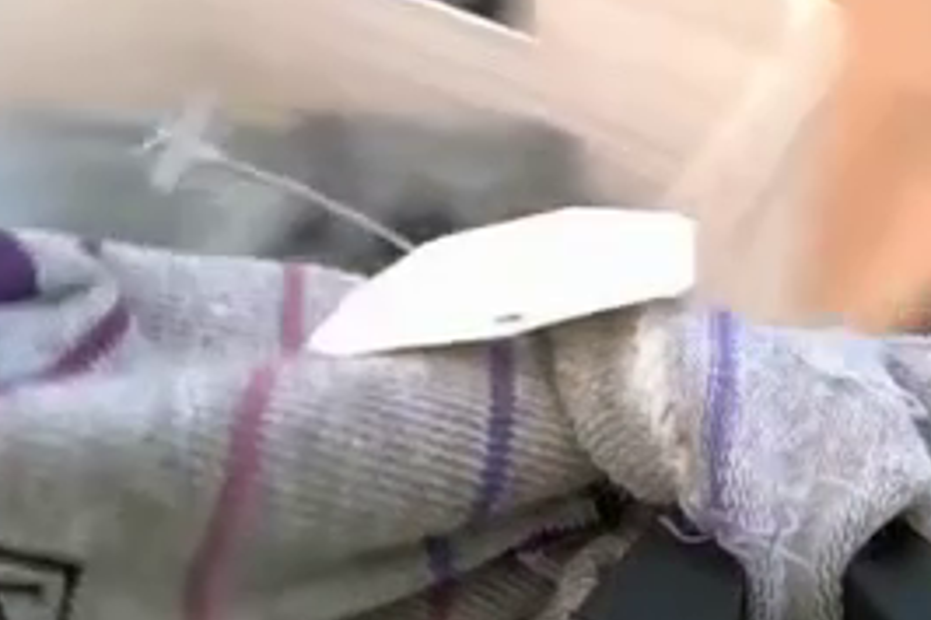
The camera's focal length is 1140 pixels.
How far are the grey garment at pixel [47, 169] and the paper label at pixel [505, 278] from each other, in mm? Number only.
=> 286
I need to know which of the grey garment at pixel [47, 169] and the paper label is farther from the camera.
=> grey garment
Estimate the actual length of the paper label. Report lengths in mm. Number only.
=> 34
